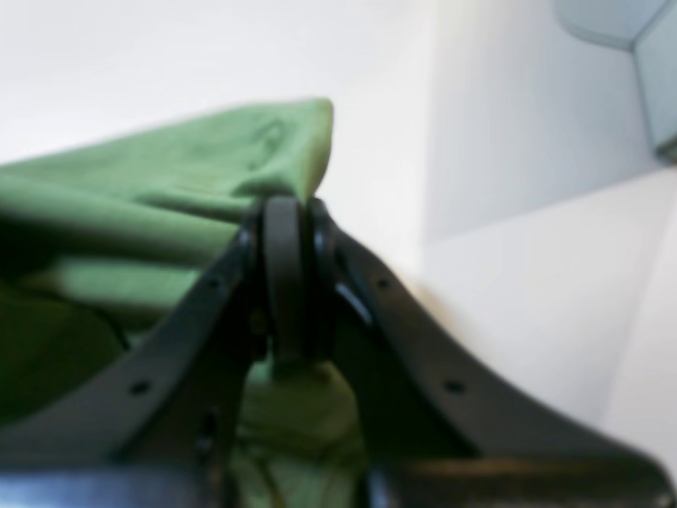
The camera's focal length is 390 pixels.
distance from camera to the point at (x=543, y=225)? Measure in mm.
The z-distance from the camera to the point at (x=543, y=225) is 253 mm.
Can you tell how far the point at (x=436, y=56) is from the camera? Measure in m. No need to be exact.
The range from the camera to the point at (x=436, y=56) is 0.29 m.
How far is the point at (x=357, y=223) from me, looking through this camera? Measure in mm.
The z-distance from the camera to the point at (x=357, y=223) is 233 mm.
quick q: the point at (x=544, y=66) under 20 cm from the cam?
Nope
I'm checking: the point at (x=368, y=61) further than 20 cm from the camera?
Yep
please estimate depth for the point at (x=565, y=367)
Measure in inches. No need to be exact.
The point at (x=565, y=367) has a depth from the camera of 9 in.
